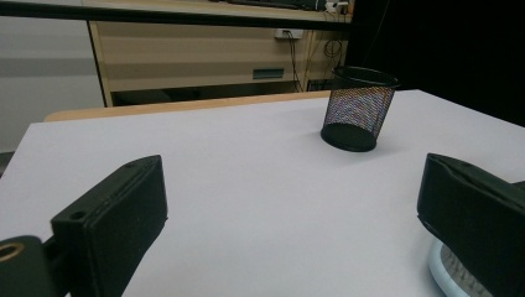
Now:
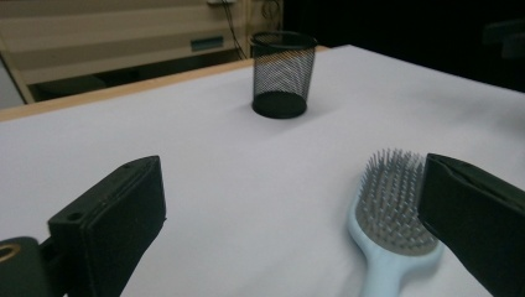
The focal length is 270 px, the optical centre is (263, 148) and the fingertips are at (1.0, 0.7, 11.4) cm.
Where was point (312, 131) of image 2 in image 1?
[381, 168]
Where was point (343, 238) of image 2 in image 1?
[421, 280]
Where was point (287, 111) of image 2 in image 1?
[357, 145]
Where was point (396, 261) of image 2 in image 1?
out of view
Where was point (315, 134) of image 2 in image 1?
[384, 171]
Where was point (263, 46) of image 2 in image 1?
[345, 78]
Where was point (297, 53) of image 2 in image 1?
[376, 90]
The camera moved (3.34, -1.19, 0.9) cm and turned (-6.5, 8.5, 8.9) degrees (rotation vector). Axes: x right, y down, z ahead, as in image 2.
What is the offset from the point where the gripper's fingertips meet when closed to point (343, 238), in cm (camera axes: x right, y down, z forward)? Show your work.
In image 1: (421, 280)
Lens distortion: small
Without the rotation = (421, 280) rotated by (6.5, -8.5, -8.9) degrees = (380, 216)
Parallax in x = 380 - 343 = 37 px
Pixels from centre = 380 - 263 = 117 px
Depth = (focal length × move right - pixels from centre × move ahead) / parallax = (270 × 3.34 - 117 × 0.9) / 37 = (901.8 - 105.3) / 37 = 796.5 / 37 = 21.5 cm
Right of the camera = (x - centre x) × depth / focal length = (343 - 263) × 21.5 / 270 = 6.4 cm
Down from the camera = (y - centre y) × depth / focal length = (238 - 148) × 21.5 / 270 = 7.2 cm
Offset = (right, down, depth) - fingertips = (6.4, 7.2, 21.5) - (1.0, 0.7, 11.4) = (5.4, 6.5, 10.1) cm
Is that point where the fingertips would close? no
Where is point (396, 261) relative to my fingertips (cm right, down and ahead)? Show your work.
In image 1: out of view, so can't triangulate
Depth ≈ 18.0 cm
Right of the camera = (x - centre x) × depth / focal length = (396 - 263) × 18.0 / 270 = 8.9 cm
Down from the camera = (y - centre y) × depth / focal length = (261 - 148) × 18.0 / 270 = 7.5 cm
Offset = (right, down, depth) - fingertips = (8.9, 7.5, 18.0) - (1.0, 0.7, 11.4) = (7.9, 6.8, 6.6) cm
Is that point where the fingertips would close? no
